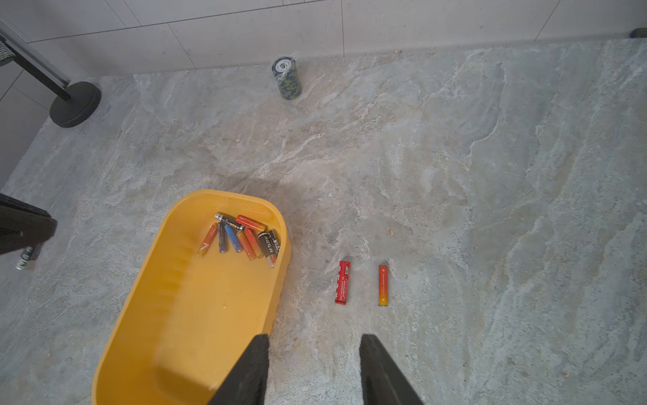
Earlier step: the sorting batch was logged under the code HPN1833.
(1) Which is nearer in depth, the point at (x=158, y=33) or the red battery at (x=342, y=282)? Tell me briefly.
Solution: The red battery at (x=342, y=282).
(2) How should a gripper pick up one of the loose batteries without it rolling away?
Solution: Close the fingers gently across its narrow sides, near the middle of its length.
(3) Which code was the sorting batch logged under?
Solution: The sorting batch was logged under HPN1833.
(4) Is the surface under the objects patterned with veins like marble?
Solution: Yes, it has marble-like veins.
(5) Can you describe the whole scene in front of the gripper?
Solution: A yellow-orange bin sits on a grey, marbled stone-like surface with a wall of large pale panels behind it. Small cylinders that look like batteries are gathered in one end of the bin, and others lie outside it. A dark round base with a pole stands near the wall, along with a small jar-like or can-like object.
